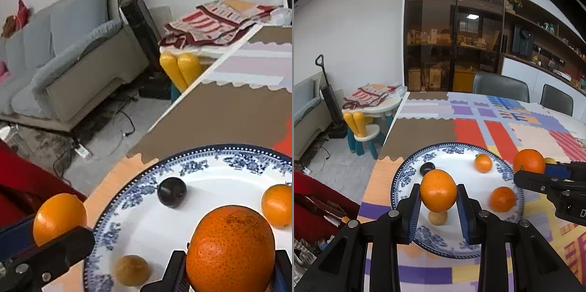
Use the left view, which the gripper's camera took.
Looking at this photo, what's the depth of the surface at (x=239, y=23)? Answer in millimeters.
1206 mm
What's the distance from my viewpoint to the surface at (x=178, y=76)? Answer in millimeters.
1258 mm
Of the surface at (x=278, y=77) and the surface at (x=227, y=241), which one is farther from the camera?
the surface at (x=278, y=77)
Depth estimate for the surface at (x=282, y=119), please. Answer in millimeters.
304 mm
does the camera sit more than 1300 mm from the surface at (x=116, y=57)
yes
